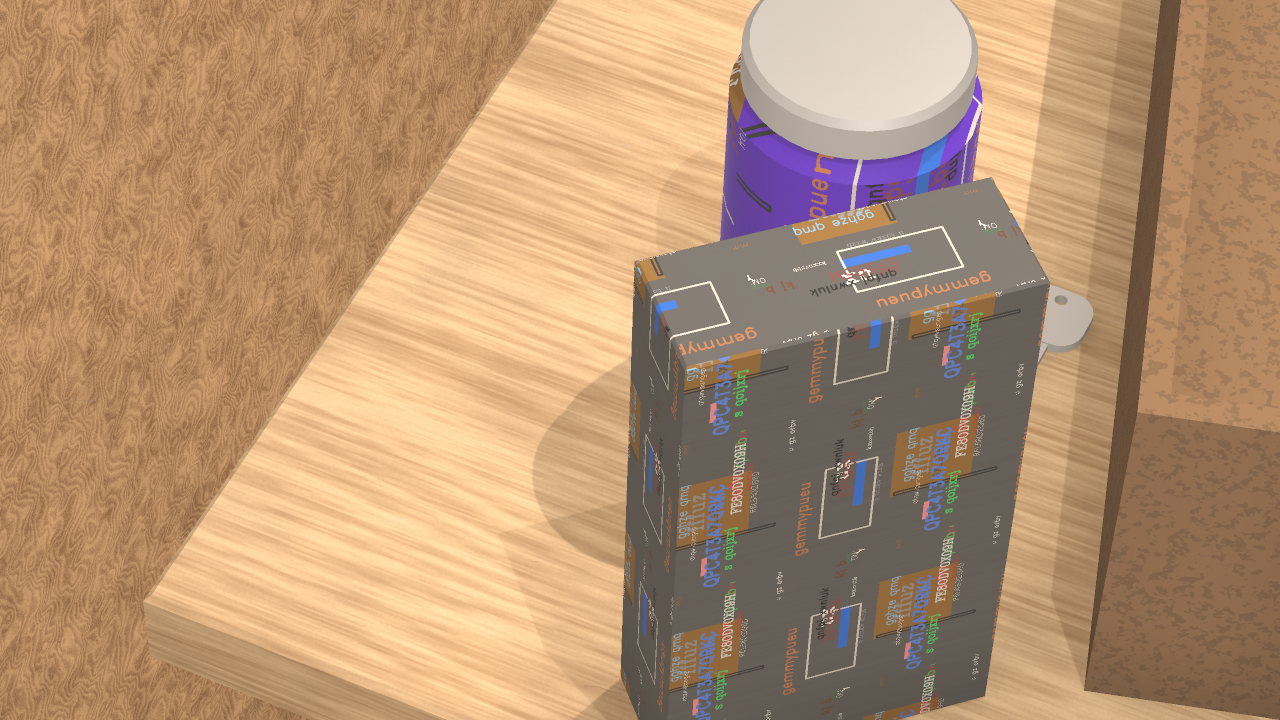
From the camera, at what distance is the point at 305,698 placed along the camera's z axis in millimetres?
1059

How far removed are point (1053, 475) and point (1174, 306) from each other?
0.419 ft

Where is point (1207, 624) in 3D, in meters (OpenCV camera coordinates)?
(0.153, 0.071, 1.013)

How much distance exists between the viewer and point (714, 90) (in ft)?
3.923

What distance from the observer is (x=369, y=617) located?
1055 millimetres

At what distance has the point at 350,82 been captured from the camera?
149.6 cm

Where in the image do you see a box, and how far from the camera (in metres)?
(827, 461), 0.936 metres

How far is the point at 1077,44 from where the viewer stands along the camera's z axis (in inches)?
47.77

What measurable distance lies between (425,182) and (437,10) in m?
0.091

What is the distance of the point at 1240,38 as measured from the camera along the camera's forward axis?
121.3 centimetres

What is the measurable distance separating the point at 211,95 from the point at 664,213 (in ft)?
0.884

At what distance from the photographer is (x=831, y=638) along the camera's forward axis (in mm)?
995

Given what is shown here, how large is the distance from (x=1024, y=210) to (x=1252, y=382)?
3.75 inches

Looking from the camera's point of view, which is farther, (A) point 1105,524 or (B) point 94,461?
(B) point 94,461

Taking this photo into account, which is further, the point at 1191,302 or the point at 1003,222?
the point at 1191,302

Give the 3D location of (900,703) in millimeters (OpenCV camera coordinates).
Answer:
(71, 94, 1030)

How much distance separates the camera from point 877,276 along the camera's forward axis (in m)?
0.911

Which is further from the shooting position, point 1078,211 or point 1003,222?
point 1078,211
